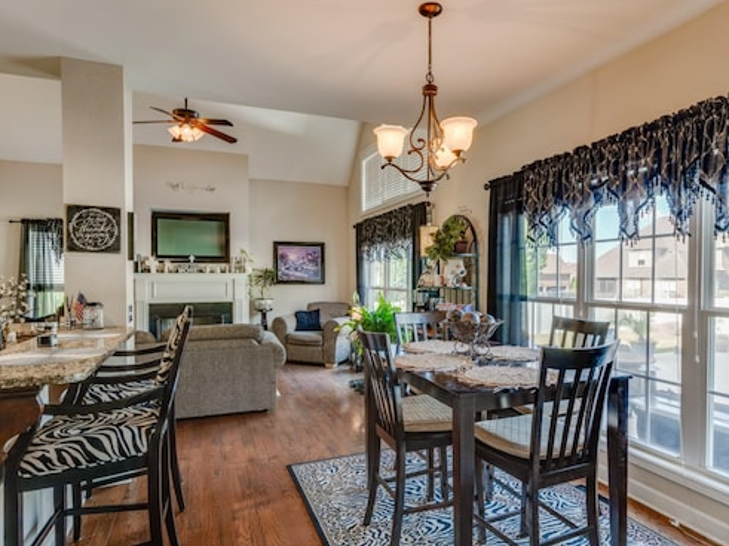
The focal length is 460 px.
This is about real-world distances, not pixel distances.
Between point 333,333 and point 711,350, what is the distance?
4.60 metres

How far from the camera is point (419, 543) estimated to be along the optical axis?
2.19 meters

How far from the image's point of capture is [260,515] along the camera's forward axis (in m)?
2.49

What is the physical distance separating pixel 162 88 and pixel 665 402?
4.05 metres

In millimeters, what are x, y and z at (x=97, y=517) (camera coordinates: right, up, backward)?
(-1447, -1332, -2537)

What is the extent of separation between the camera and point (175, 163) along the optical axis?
23.9 feet

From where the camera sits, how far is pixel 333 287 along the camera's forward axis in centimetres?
821

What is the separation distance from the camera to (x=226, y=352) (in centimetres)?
411

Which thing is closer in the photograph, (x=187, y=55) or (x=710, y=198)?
(x=710, y=198)

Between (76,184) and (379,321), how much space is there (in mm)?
2876

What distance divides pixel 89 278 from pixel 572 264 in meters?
3.47

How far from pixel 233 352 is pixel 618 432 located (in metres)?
3.15

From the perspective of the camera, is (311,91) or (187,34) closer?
(187,34)

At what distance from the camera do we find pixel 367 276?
7.27m

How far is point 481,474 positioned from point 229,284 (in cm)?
559

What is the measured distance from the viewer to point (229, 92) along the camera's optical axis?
11.8 ft

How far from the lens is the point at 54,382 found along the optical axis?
1.52 meters

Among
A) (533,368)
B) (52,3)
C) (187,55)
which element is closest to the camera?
(533,368)

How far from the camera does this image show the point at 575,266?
3.15m

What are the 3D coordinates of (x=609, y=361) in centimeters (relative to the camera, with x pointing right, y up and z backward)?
(95, -34, -170)

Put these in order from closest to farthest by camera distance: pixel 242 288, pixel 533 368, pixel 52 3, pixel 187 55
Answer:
pixel 533 368 → pixel 52 3 → pixel 187 55 → pixel 242 288

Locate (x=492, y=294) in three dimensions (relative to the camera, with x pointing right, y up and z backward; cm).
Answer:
(108, -18, -377)
